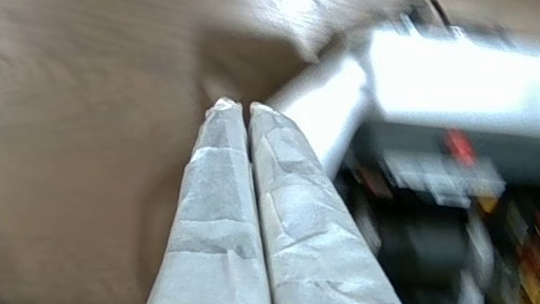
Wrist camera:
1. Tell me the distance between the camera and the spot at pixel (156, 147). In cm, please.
92.7 cm.
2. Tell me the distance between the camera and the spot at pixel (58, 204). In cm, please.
90.6 cm.
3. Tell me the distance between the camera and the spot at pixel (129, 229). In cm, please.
93.6 cm.
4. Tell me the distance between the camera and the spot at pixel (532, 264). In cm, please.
82.5 cm.
